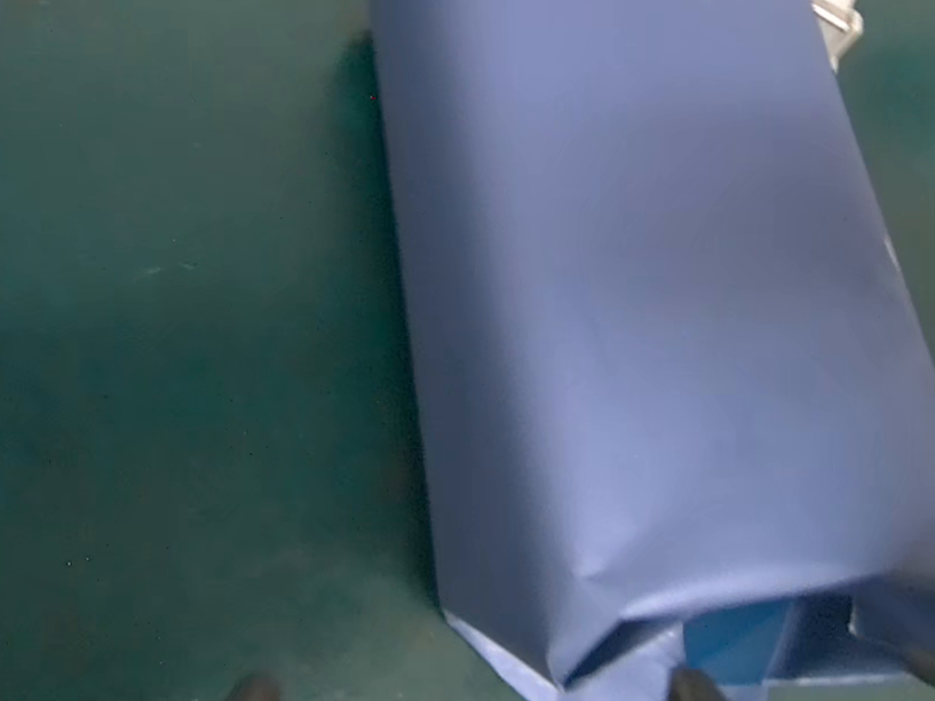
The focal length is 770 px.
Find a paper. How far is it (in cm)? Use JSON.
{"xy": [632, 223], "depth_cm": 20.1}
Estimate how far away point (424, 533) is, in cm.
22.6
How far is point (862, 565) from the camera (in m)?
0.184
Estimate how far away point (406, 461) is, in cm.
23.2
